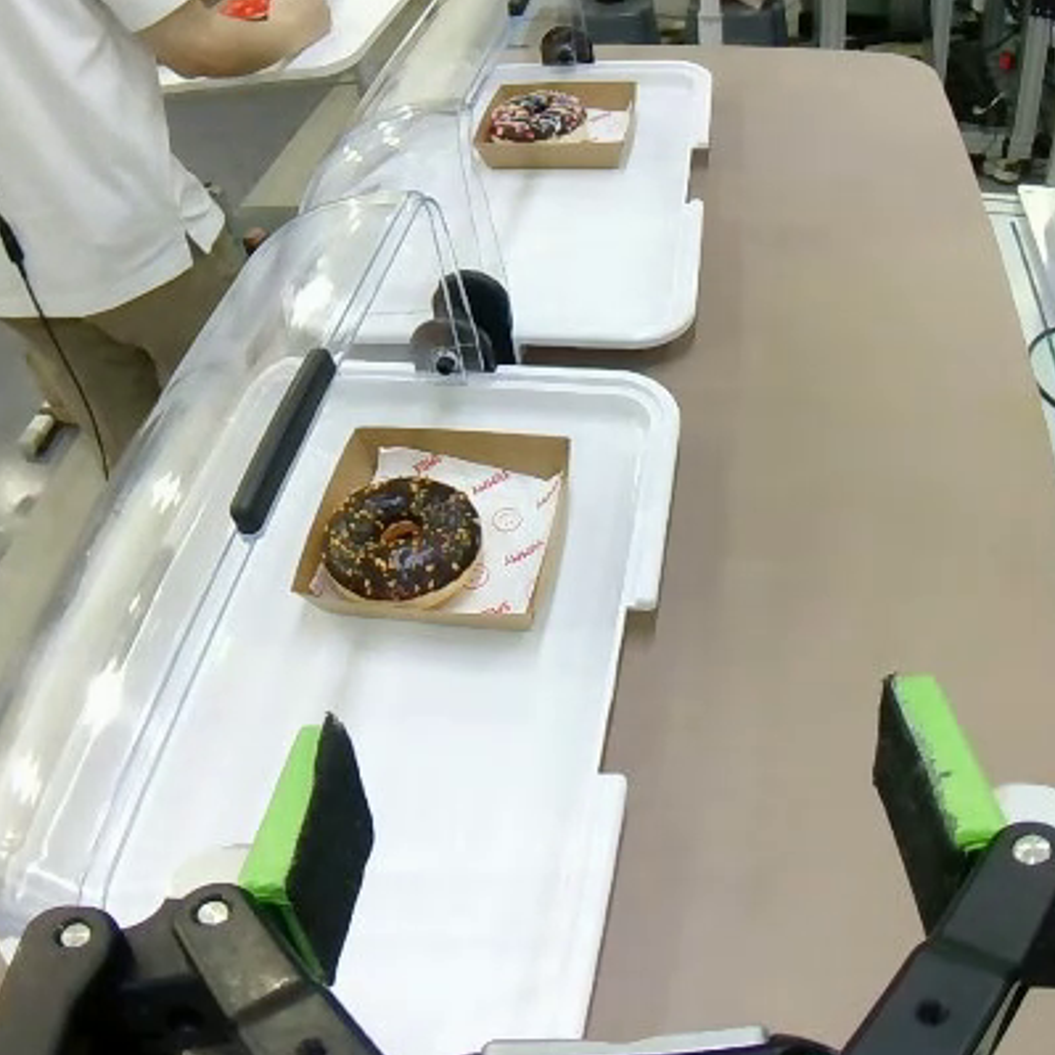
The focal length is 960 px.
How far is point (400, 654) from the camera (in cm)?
51.5
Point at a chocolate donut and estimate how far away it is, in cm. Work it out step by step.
Pixel: (403, 546)
Edges: (326, 532), (478, 549)
Apparent size = √((478 - 326)² + (549 - 532)²) = 153 px
Actual size ≈ 9.0 cm
Depth = focal length · actual size / apparent size = 960 · 9.0 / 153 = 56.5 cm
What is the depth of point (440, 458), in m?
0.598
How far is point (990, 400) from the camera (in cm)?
61.2
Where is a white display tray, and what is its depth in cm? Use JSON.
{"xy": [477, 725], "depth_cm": 48.0}
